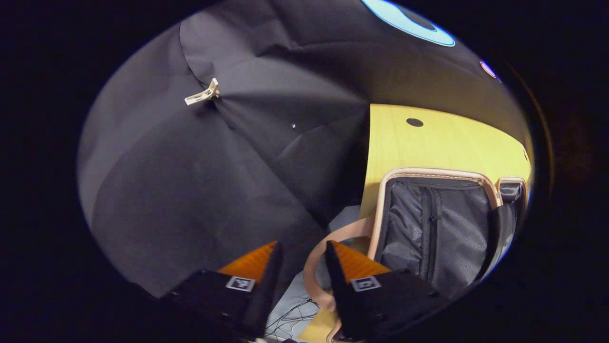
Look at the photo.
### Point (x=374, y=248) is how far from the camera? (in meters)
0.153

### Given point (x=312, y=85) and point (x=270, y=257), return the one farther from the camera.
point (x=312, y=85)

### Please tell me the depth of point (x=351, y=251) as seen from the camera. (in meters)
0.116

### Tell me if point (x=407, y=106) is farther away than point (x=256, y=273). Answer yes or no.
yes

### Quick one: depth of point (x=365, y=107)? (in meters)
0.458

